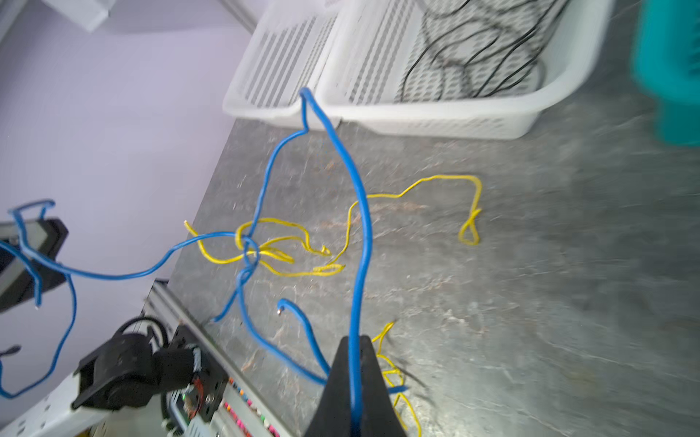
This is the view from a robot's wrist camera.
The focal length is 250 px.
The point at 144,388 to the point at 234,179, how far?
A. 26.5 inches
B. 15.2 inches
B. 15.2 inches

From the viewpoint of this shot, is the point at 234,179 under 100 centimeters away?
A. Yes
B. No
A. Yes

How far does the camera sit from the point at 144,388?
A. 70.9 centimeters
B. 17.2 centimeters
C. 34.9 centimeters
C. 34.9 centimeters

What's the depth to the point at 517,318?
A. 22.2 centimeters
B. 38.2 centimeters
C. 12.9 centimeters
A. 22.2 centimeters

